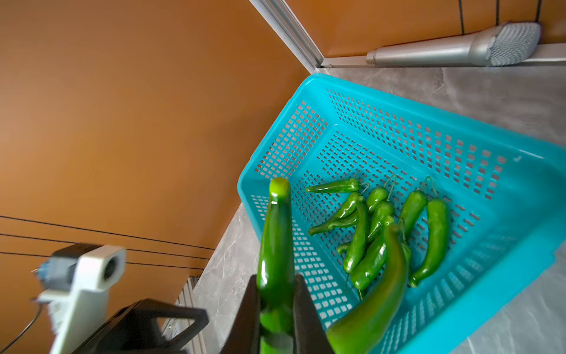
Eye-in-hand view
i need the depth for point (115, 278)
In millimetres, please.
190 millimetres

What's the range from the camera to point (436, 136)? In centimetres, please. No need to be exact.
21 centimetres

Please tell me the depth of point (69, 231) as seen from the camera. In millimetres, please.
416 millimetres

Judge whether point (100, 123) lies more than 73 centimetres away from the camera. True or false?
false

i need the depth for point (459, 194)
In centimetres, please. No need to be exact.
24 centimetres

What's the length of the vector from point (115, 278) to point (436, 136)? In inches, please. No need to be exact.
14 inches

